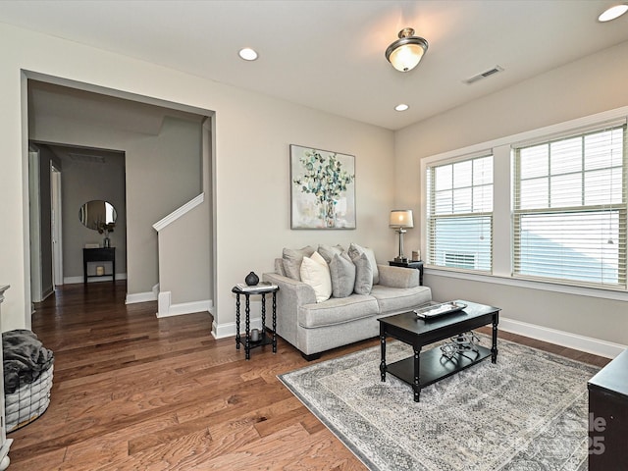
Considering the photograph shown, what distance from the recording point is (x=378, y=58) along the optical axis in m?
2.88

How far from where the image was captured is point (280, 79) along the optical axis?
3312mm

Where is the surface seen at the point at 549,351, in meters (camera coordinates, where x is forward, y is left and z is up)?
(2.90, -2.28, -1.13)

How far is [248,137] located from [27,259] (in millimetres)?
2372

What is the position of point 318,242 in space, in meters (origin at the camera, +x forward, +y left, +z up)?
(4.18, -0.06, -0.10)

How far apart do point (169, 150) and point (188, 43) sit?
2983 millimetres

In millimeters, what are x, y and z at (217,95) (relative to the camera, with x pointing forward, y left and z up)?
(3365, 1085, 1569)

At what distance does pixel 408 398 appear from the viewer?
212 cm

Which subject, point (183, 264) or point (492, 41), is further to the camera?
point (183, 264)

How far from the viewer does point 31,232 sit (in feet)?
15.5

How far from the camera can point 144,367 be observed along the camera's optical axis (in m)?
2.65

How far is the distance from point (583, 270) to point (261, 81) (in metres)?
3.88

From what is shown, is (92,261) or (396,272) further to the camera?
(92,261)

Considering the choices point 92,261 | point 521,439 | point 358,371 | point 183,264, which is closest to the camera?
point 521,439

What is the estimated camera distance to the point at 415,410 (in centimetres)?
198

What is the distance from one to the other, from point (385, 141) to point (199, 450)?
180 inches

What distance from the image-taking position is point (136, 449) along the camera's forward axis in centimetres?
166

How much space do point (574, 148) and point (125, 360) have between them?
16.0 feet

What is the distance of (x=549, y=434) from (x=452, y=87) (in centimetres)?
337

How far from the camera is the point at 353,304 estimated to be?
117 inches

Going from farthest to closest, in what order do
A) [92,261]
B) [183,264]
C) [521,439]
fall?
[92,261] > [183,264] > [521,439]

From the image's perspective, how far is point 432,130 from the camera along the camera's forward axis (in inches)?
172
